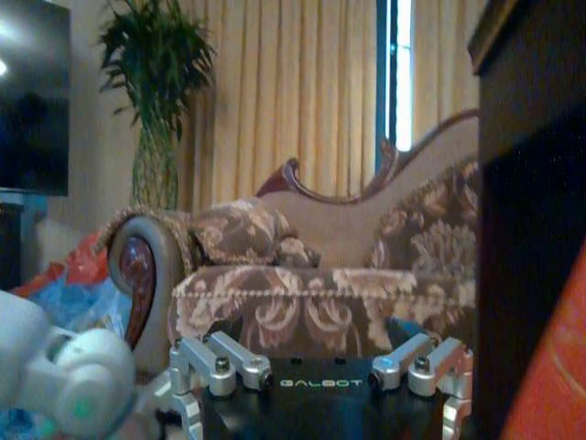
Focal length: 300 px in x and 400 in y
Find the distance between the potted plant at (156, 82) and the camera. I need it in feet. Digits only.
6.6
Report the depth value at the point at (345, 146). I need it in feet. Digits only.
7.8
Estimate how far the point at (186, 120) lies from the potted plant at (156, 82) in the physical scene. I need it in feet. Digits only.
2.9
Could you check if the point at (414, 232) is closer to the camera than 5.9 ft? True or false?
true
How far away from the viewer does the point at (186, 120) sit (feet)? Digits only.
9.5
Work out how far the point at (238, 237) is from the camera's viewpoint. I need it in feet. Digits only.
3.6
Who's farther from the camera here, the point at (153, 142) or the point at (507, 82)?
point at (153, 142)
